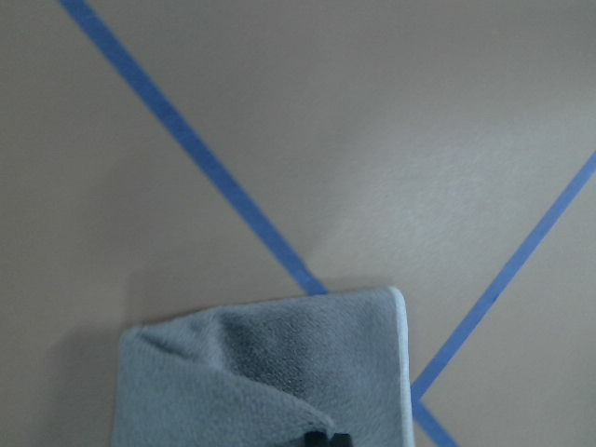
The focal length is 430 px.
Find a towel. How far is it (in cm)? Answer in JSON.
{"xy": [307, 349], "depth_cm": 22.0}
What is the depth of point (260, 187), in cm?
22.5
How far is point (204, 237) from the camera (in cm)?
21.5
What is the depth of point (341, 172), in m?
0.240
